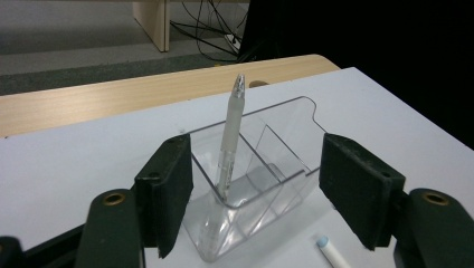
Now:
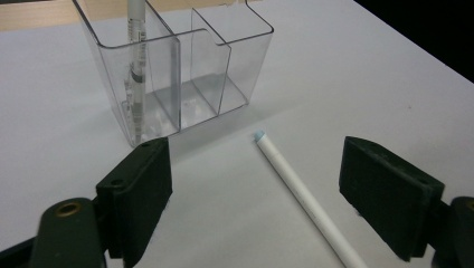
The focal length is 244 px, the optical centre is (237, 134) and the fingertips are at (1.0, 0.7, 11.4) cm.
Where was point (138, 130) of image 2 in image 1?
[212, 247]
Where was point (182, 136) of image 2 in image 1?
[250, 244]
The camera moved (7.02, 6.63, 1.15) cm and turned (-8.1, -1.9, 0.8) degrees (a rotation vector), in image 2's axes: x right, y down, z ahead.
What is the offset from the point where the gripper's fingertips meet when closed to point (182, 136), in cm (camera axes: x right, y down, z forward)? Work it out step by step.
In image 1: (250, 244)
Lens distortion: small
Without the rotation = (250, 244) rotated by (8.1, 1.9, -0.8) degrees = (259, 205)
Parallax in x = 259 - 182 = 77 px
Pixels from centre = 259 - 237 = 22 px
Depth = (focal length * move right - pixels from centre * move ahead) / parallax = (244 * 7.02 - 22 * 1.15) / 77 = (1712.88 - 25.3) / 77 = 1687.58 / 77 = 21.9 cm
Right of the camera = (x - centre x) * depth / focal length = (182 - 237) * 21.9 / 244 = -4.9 cm
Down from the camera = (y - centre y) * depth / focal length = (136 - 134) * 21.9 / 244 = 0.2 cm
Offset = (right, down, depth) - fingertips = (-4.9, 0.2, 21.9) - (1.0, 0.7, 11.4) = (-5.9, -0.5, 10.5) cm
Would the fingertips close on that exact spot? no
